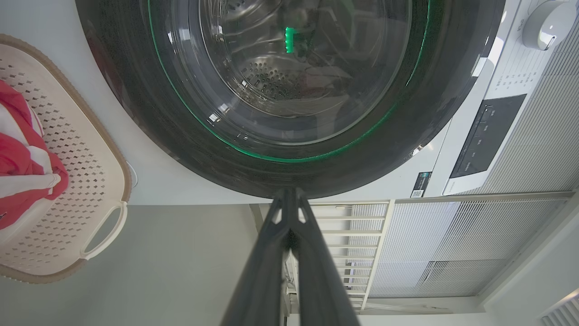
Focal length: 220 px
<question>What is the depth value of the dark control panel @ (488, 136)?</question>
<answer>15 inches</answer>
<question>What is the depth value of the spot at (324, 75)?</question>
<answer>14 inches</answer>
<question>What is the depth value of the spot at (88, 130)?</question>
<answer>14 inches</answer>
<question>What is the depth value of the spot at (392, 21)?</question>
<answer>11 inches</answer>
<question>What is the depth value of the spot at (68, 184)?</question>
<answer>15 inches</answer>
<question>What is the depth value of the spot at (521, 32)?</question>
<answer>11 inches</answer>
